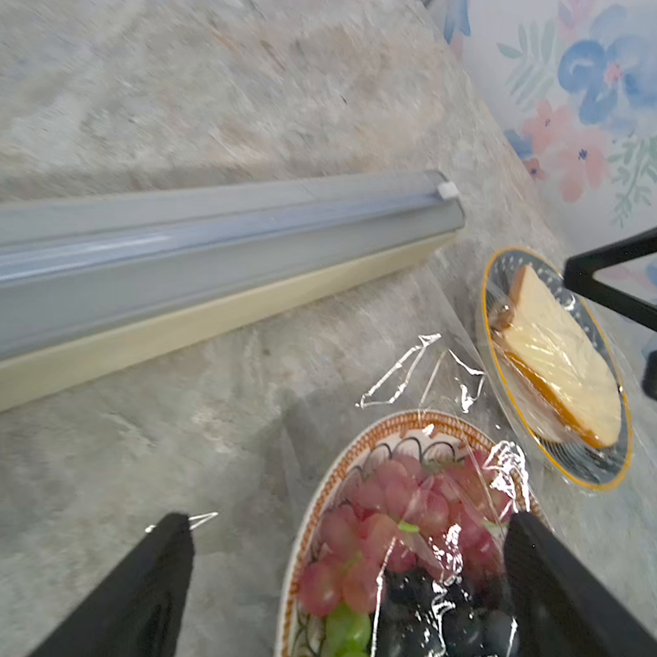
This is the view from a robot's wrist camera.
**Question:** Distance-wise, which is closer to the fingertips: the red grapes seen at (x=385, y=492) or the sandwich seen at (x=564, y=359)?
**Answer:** red grapes

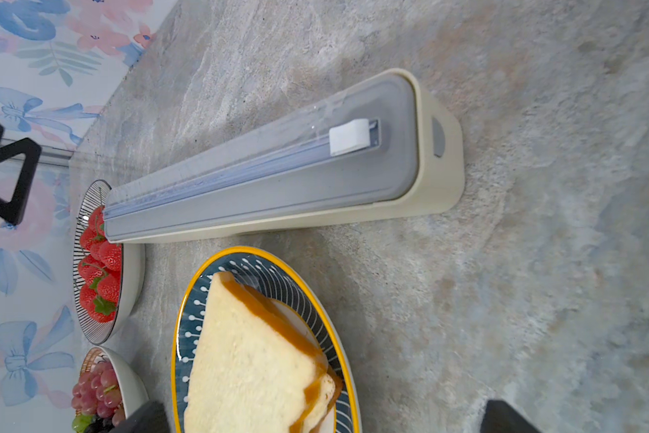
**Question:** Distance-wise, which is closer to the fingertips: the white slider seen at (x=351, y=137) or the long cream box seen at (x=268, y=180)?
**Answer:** white slider

